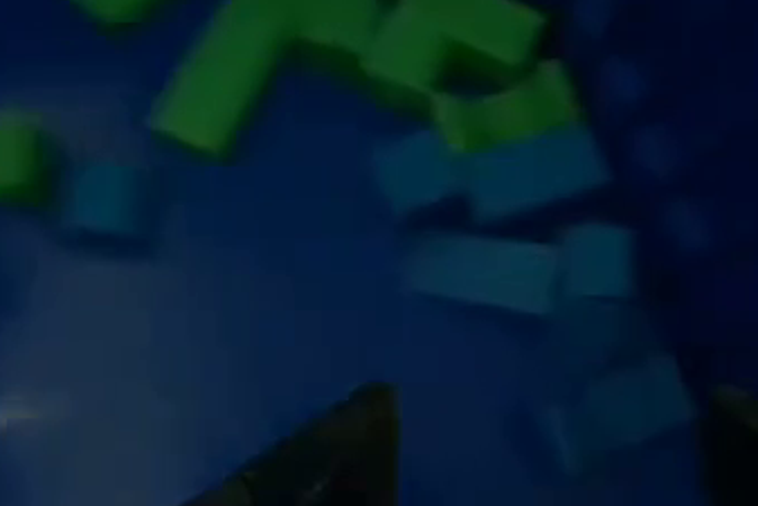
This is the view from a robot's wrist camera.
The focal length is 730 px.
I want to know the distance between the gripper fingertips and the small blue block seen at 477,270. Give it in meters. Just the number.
0.185
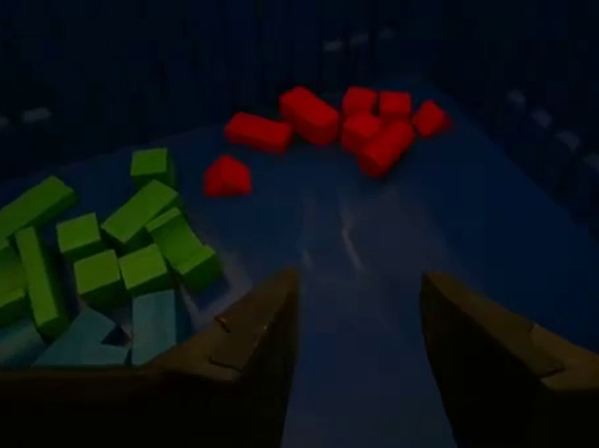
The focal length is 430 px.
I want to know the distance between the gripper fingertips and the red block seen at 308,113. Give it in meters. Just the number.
0.330
